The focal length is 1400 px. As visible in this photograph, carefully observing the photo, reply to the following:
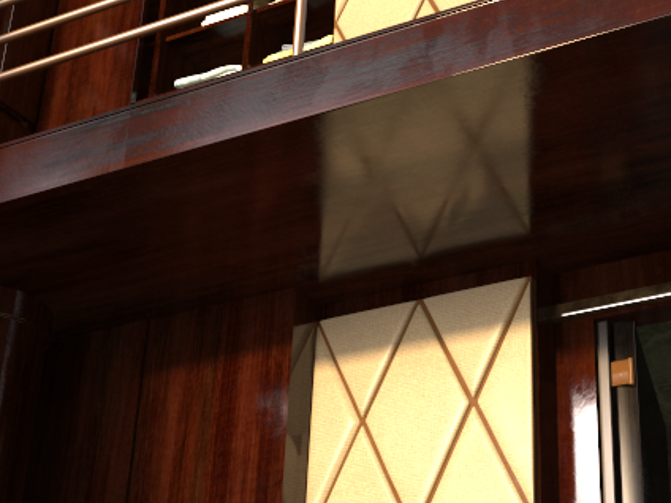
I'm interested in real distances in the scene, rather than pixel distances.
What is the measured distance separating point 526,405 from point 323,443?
0.54 meters

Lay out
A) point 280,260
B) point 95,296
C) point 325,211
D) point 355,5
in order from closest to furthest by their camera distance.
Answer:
point 325,211
point 280,260
point 95,296
point 355,5

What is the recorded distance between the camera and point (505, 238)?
10.7ft

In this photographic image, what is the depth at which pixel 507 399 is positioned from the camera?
3.21 meters

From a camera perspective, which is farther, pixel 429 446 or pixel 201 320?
pixel 201 320

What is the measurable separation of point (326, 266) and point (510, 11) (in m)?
0.98

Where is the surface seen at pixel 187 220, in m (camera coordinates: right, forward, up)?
(-0.34, 3.28, 0.07)

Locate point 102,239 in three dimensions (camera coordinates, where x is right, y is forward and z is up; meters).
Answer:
(-0.55, 3.39, 0.03)

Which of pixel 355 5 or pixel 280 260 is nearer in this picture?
pixel 280 260

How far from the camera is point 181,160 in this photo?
120 inches

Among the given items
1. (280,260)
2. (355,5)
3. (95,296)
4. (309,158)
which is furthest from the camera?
(355,5)

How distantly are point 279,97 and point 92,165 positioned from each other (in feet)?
1.59

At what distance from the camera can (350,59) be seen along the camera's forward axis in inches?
113

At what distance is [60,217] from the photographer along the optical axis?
3296mm

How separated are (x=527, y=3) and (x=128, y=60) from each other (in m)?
2.10

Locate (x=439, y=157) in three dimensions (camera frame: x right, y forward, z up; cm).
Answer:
(22, 297, 20)

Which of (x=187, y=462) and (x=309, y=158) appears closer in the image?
(x=309, y=158)

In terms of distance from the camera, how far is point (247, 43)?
4.36m

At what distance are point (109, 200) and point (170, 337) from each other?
0.61m

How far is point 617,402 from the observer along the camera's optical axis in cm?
324

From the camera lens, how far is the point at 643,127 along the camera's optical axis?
282 centimetres

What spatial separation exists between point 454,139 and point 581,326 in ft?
2.25

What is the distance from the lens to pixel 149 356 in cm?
373
